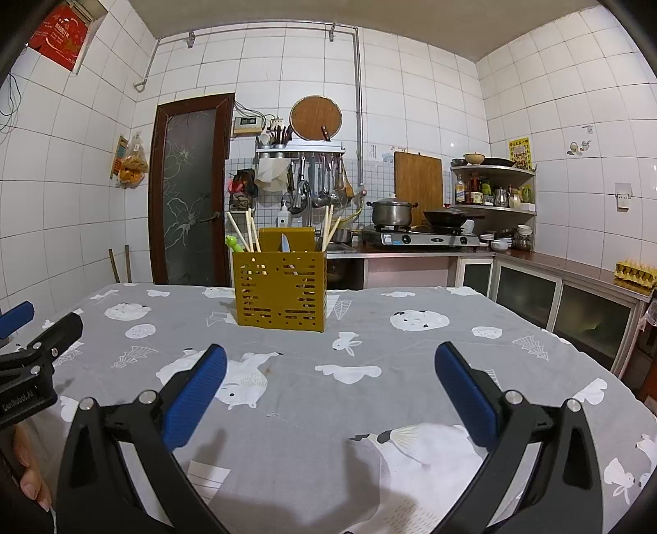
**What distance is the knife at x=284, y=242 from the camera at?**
Close to 0.45 m.

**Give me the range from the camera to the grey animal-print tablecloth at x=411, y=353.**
Roughly 0.33 m from the viewpoint.

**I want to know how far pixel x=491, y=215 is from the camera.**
Pixel x=491, y=215 sits about 1.85 m away.

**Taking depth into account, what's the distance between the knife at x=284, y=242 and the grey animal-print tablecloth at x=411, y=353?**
That's roughly 0.28 m.

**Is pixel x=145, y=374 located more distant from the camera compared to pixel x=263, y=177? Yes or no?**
No.

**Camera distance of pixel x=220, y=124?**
Somewhere near 1.46 m.

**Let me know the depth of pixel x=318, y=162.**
Roughly 1.59 m.

